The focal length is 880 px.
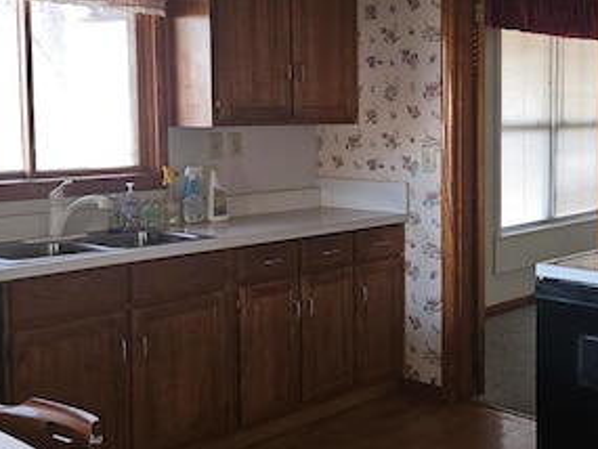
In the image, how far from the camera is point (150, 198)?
12.9ft

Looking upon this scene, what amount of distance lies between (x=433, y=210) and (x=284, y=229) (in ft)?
2.51

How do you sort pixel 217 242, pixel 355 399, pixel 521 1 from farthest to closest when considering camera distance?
1. pixel 521 1
2. pixel 355 399
3. pixel 217 242

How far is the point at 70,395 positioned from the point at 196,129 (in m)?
1.38

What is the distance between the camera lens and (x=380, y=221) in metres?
4.06

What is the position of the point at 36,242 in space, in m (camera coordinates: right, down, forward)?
(-0.97, 0.06, 3.52)

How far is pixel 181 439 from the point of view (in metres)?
3.46

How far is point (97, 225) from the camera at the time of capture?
376cm

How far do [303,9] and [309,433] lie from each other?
6.23 ft

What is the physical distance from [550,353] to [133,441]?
1.56m

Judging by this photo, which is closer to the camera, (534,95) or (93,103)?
(93,103)

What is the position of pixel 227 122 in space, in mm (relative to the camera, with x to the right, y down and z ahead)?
(-297, -437, 3813)

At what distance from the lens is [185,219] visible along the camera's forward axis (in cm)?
395

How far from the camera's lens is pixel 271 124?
4.02 m

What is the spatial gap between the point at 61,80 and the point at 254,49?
80cm

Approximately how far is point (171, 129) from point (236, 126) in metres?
0.28

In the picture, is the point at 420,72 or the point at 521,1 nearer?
the point at 420,72

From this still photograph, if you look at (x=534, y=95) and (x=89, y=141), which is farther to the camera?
(x=534, y=95)

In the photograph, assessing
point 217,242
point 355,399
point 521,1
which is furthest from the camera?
point 521,1

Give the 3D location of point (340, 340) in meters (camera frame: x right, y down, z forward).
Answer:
(0.19, 0.52, 3.98)

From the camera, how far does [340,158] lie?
449cm

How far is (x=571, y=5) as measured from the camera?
5.60 m

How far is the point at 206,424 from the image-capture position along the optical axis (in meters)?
3.53
